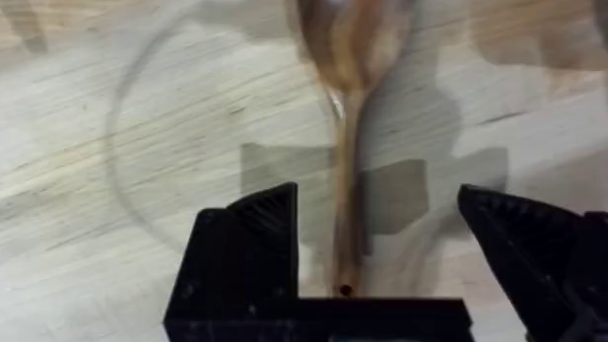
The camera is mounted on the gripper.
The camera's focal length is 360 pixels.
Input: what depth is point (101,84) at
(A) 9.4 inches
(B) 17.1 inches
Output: (A)
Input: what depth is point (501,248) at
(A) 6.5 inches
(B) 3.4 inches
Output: (A)
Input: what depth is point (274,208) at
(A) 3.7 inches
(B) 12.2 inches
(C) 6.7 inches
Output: (C)
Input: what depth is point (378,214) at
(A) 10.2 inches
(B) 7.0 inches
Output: (A)
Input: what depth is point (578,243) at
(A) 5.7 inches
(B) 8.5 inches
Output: (A)
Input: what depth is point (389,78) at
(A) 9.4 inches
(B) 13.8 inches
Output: (A)
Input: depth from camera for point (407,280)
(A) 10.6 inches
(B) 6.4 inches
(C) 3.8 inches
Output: (A)
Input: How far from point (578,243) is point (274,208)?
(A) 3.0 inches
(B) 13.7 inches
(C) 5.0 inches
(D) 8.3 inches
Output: (C)
